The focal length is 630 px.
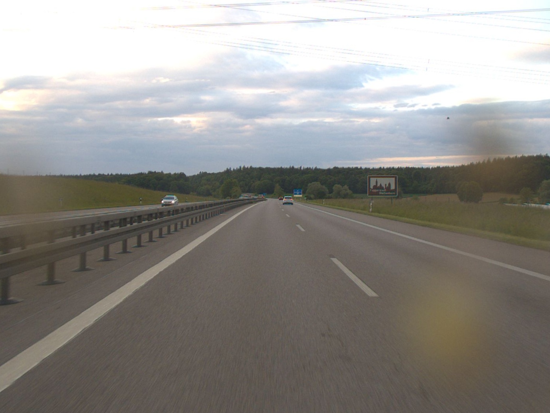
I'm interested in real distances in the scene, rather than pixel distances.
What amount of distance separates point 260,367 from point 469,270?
8705mm

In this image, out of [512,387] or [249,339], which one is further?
[249,339]

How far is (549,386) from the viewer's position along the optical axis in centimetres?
518

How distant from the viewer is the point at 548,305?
30.0ft

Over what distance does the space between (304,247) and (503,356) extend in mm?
12684

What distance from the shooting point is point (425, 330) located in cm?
731

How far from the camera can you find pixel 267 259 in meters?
15.3

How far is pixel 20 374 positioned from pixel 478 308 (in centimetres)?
606

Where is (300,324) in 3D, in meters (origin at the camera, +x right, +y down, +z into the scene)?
(0.30, 1.34, 7.57)

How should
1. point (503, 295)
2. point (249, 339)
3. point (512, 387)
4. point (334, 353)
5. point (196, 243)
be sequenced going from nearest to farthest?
point (512, 387), point (334, 353), point (249, 339), point (503, 295), point (196, 243)

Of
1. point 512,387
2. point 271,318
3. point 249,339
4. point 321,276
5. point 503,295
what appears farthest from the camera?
point 321,276

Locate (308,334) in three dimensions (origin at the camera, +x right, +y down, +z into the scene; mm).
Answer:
(374, 1352, 7060)

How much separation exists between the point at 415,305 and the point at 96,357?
466 centimetres

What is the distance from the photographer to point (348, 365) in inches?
226

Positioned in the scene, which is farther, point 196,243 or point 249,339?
point 196,243

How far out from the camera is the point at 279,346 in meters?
6.48

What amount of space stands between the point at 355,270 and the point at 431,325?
559 cm

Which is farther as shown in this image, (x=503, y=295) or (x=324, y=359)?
(x=503, y=295)

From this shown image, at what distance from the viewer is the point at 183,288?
10365mm

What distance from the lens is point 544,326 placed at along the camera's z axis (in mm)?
7641

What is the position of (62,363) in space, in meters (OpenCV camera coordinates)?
(-1.92, 1.35, 5.77)

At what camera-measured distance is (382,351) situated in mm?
6298

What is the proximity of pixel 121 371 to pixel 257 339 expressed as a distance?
174cm
